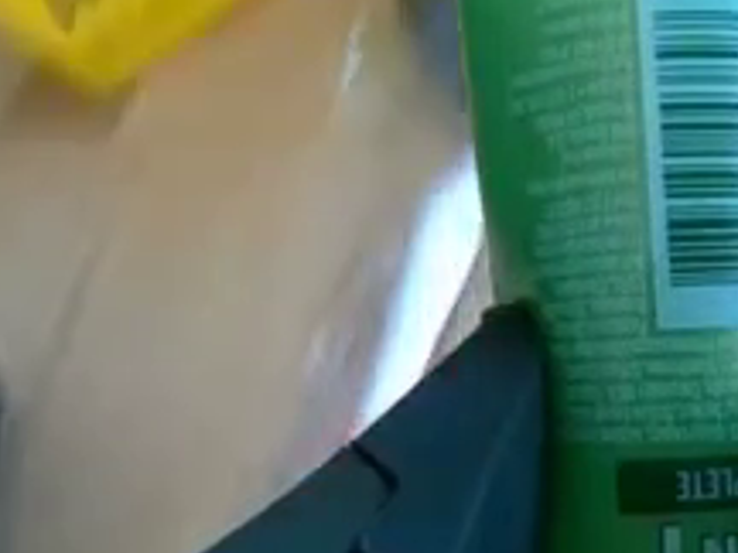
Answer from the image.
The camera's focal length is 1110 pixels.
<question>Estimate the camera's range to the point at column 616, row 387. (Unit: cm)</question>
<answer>8.7 cm.</answer>
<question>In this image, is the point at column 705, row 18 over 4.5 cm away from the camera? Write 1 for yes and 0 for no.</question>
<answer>1</answer>
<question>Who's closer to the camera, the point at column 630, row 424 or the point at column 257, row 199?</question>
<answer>The point at column 630, row 424.</answer>
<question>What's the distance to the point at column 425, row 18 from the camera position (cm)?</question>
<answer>25.0 cm.</answer>
